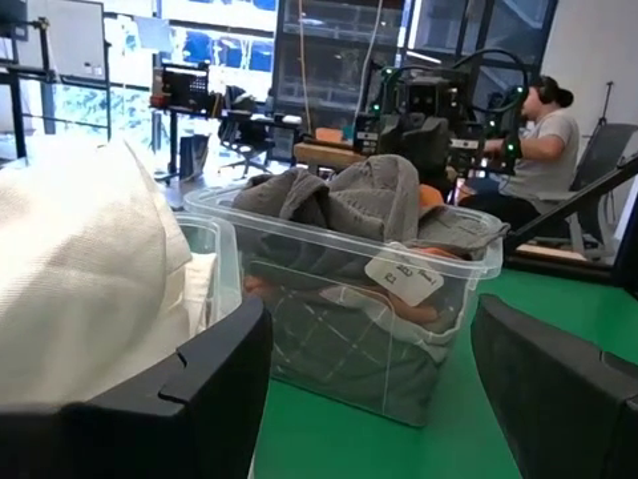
Q1. From where the camera stands, is point (484, 355) or point (568, 459) closer?
A1. Point (568, 459) is closest.

Q2. Find the distance between point (263, 222) and the camera.
A2. Roughly 343 mm.

Q3. If I'm looking through this camera, how far away is point (460, 458)?
A3. Roughly 347 mm from the viewpoint.

Q4. Would you say point (380, 290) or point (106, 176) is farther from the camera?
A4. Point (380, 290), I'd say.

Q5. How far away from the viewer does point (495, 229) sit?
A5. 361 mm.

